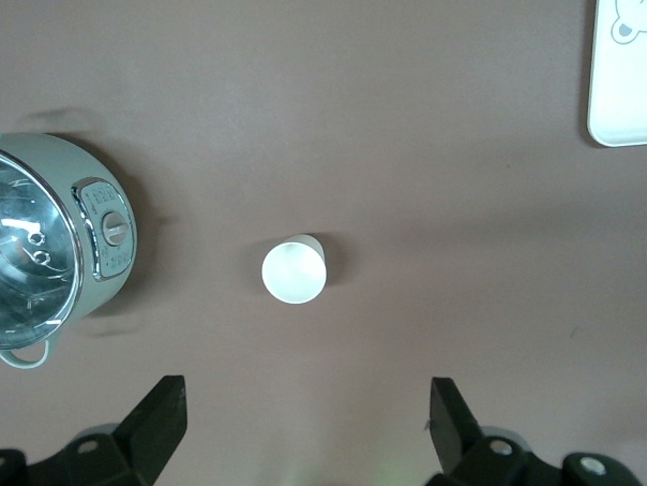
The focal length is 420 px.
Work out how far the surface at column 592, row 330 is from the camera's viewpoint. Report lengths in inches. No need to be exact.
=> 22 in
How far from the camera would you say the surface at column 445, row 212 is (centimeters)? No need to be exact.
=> 54 cm
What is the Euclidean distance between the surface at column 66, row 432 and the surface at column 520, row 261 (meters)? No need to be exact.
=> 0.75 m
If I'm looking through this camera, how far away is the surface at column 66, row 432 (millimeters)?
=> 684 mm
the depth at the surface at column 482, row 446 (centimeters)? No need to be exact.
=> 11 cm
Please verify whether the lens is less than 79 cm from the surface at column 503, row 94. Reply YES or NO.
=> YES
